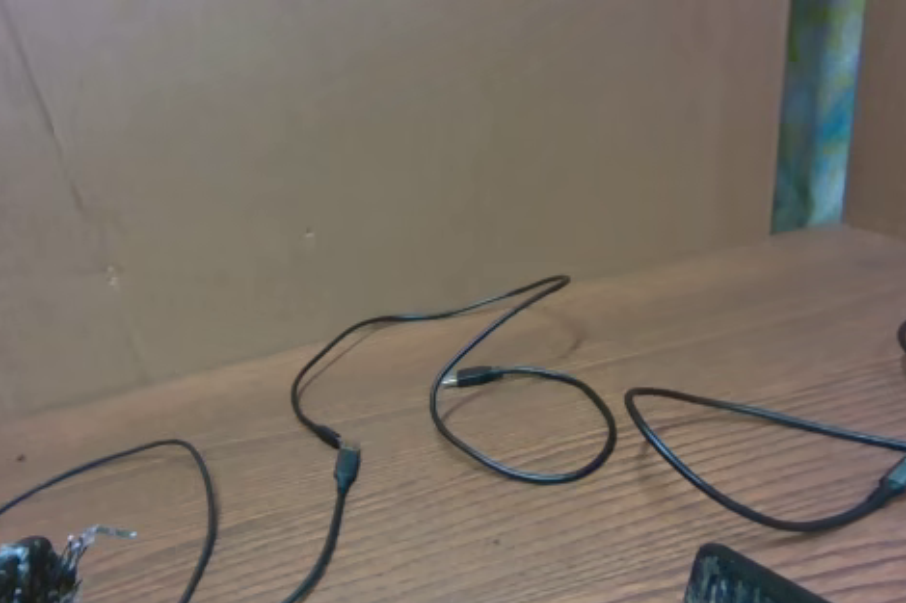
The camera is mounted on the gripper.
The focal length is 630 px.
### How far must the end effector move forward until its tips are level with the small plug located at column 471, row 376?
Looks like 37.7 cm.

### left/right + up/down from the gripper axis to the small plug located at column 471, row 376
To center the small plug located at column 471, row 376 on the tool axis, the gripper moves 6.6 cm to the right and 16.3 cm down.

